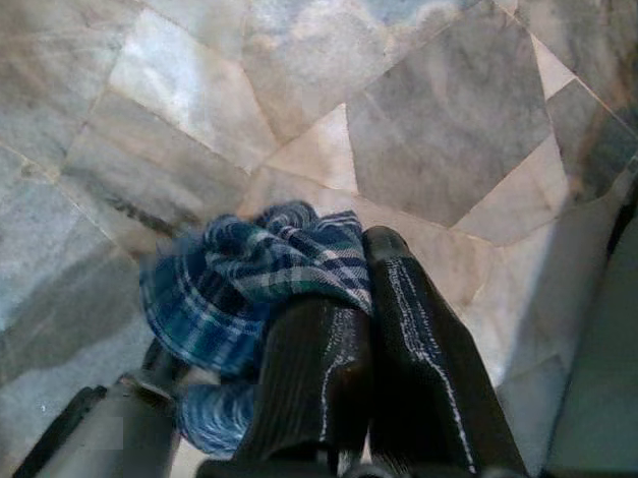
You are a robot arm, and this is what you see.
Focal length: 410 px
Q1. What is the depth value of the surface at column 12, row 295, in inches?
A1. 23.1 in

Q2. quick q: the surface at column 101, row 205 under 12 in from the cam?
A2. no

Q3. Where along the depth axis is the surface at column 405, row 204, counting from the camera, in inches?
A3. 30.2 in

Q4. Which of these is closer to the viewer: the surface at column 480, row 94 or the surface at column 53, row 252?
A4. the surface at column 53, row 252

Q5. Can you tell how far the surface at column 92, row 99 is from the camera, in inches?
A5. 24.9 in

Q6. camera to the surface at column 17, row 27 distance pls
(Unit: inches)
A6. 24.2 in

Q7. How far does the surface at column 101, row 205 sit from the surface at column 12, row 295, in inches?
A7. 6.8 in

